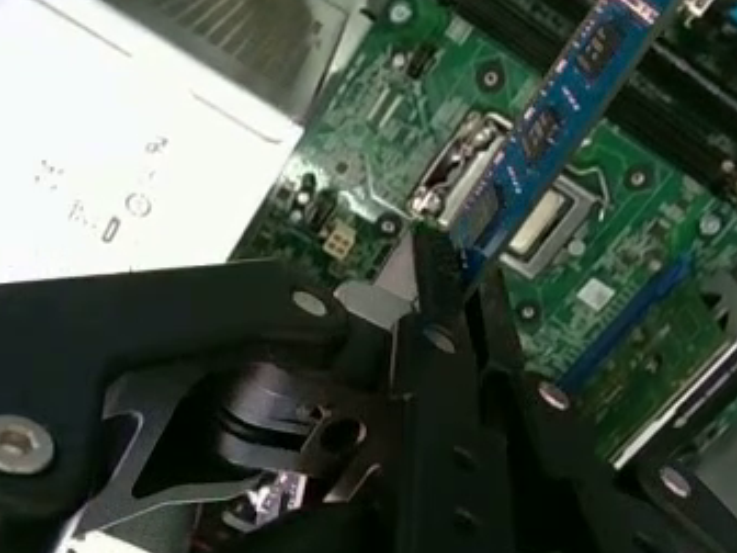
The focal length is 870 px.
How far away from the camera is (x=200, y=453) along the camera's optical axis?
11.0cm

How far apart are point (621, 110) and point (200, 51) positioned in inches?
7.54

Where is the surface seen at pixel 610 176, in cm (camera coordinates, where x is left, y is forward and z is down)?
(-10.1, 36.4, -4.1)

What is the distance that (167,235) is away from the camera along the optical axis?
230 millimetres

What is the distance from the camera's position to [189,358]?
0.098m

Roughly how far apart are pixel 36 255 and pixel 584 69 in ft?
0.502

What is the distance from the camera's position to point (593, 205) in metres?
0.367

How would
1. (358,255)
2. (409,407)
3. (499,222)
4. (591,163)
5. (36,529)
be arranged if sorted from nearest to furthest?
1. (36,529)
2. (409,407)
3. (499,222)
4. (591,163)
5. (358,255)

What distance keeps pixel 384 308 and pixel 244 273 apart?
0.091ft

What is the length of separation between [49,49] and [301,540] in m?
0.164

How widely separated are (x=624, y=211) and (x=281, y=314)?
282 mm

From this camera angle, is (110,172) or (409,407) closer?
(409,407)

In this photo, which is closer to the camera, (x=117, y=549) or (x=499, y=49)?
(x=117, y=549)

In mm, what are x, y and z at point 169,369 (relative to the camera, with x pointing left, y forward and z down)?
(22, 97, 10)

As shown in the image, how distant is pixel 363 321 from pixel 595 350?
282mm

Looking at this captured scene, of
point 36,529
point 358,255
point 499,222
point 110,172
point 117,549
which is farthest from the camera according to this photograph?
point 358,255

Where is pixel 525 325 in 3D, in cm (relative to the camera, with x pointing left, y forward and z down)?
(-7.2, 39.7, 2.3)

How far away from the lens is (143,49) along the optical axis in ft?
0.682

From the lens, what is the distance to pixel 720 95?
0.339m

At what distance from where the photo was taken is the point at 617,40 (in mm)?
150

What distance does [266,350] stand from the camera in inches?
4.44

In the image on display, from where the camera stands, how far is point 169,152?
21.9cm

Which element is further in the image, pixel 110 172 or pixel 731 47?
pixel 731 47
